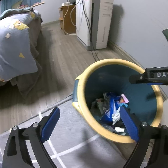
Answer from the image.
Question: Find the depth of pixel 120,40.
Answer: Approx. 65.7 cm.

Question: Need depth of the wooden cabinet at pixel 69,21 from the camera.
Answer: Approx. 95.6 cm.

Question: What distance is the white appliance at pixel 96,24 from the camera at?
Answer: Approx. 57.1 cm.

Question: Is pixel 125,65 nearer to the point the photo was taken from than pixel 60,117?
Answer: No.

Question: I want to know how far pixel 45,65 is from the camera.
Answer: Approx. 66.2 cm.

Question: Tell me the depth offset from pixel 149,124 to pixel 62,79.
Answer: Approx. 41.6 cm.

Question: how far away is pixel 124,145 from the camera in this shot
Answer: Approx. 29.2 cm.

